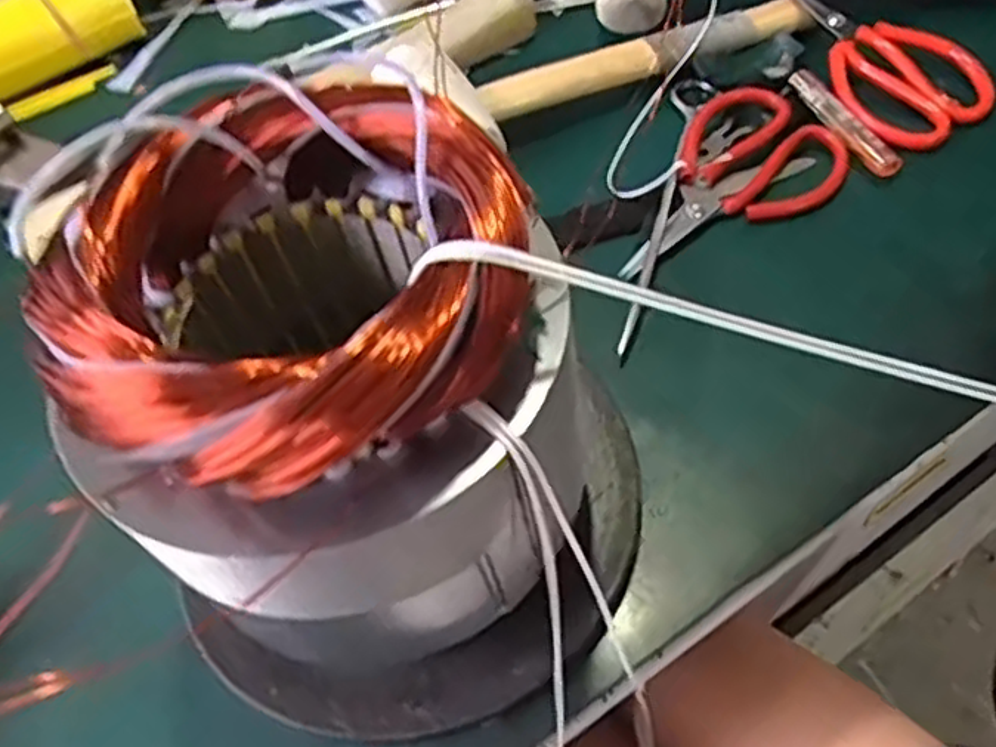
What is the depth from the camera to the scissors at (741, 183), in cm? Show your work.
Edge pixels: (623, 269), (849, 171)
Real size across the view ≈ 14.1 cm
Size in pixels = √((849 − 623)² + (269 − 171)²) = 246 px
Focal length ≈ 890 px
Depth = focal length × real size / size in pixels = 890 × 14.1 / 246 = 51.0 cm
